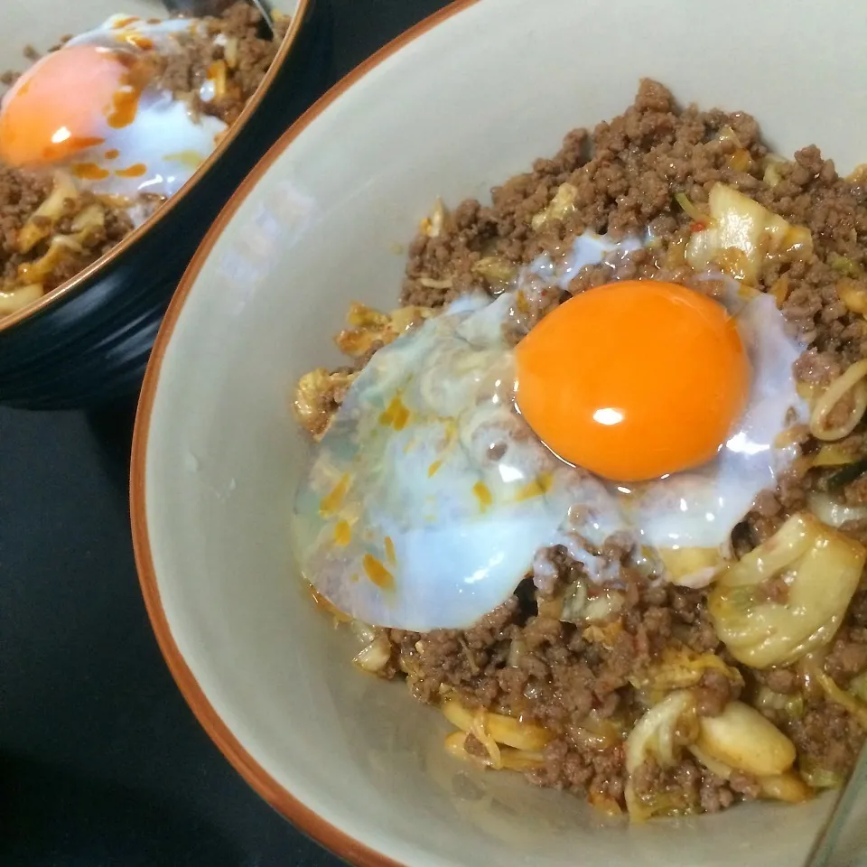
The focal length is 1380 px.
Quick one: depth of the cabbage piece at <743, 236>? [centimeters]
24.3 centimeters
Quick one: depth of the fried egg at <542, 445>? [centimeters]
24.0 centimeters
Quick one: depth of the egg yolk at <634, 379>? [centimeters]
23.1 centimeters
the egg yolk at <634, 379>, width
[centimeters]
3.9 centimeters
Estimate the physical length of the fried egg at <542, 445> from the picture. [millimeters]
92 millimeters
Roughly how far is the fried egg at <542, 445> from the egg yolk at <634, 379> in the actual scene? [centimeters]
2.1 centimeters
